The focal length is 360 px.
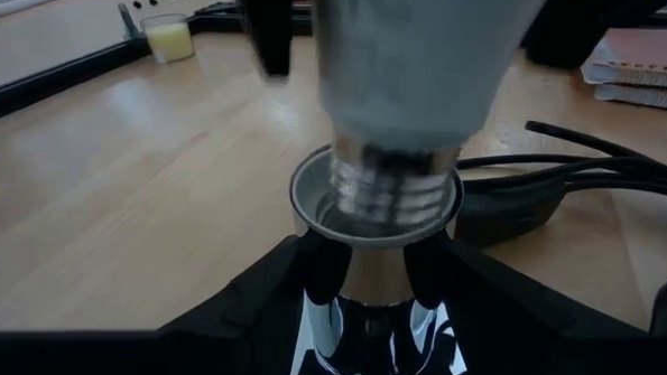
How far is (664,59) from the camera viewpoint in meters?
0.26

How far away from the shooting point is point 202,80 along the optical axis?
13.75 inches

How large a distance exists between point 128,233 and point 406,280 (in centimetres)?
15.8

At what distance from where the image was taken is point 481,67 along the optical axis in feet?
0.18

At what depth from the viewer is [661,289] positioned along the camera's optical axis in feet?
0.46

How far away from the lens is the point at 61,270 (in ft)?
0.56

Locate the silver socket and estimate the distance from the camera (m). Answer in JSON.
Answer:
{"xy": [374, 199], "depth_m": 0.075}

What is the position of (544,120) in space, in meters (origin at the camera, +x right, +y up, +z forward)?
(0.146, 0.046, 0.248)

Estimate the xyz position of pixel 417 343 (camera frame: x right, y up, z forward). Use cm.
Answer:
(2.4, -4.5, 10.3)

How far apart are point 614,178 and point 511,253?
2.72 inches

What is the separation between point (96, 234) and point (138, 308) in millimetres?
62

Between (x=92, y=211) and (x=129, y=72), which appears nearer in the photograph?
(x=92, y=211)

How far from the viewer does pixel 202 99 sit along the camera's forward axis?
31.3 cm

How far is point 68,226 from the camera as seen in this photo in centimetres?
19.4

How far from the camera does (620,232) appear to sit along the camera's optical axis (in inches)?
6.45

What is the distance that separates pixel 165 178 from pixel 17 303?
94 mm

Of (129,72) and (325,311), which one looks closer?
(325,311)

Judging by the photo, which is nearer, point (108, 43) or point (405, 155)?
point (405, 155)
